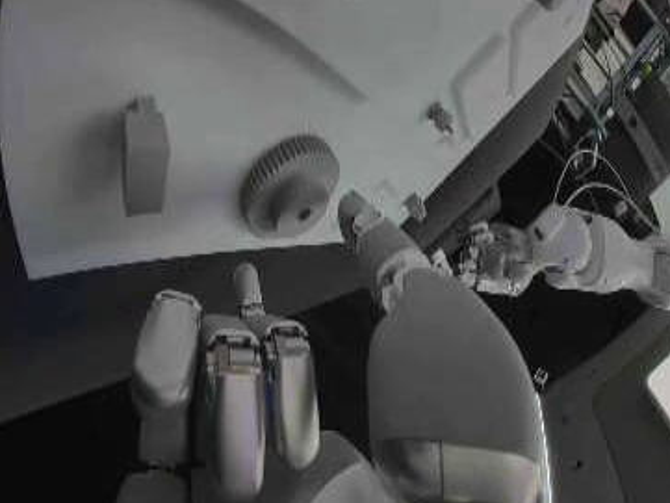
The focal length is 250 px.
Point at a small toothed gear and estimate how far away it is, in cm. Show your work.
Position in the image: (288, 188)
Edges: (250, 227), (329, 149)
Apparent span = √((329 − 250)² + (227 − 149)²) = 111 px
Real span ≈ 5.5 cm
Depth = focal length × real span ÷ apparent span = 250 × 5.5 ÷ 111 = 12.4 cm
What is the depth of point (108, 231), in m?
0.088
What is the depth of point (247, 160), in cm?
11.2
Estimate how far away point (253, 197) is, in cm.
11.9
